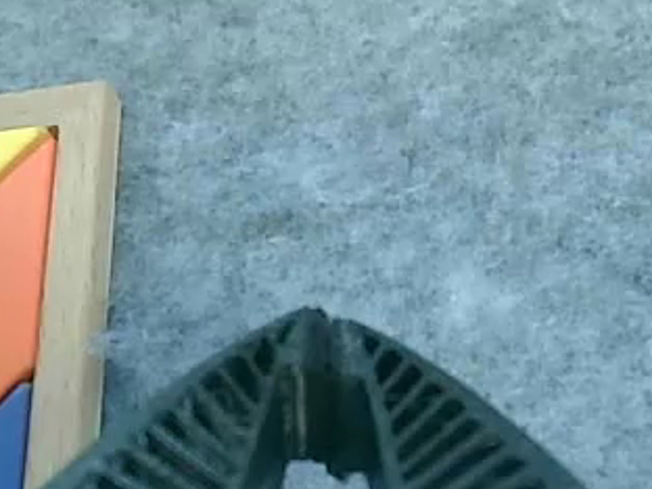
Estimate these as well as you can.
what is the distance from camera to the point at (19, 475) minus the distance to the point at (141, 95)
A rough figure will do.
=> -4 centimeters.
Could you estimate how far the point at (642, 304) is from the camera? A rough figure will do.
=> 17 centimeters.
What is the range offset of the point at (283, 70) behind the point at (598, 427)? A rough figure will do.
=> 4 centimeters.
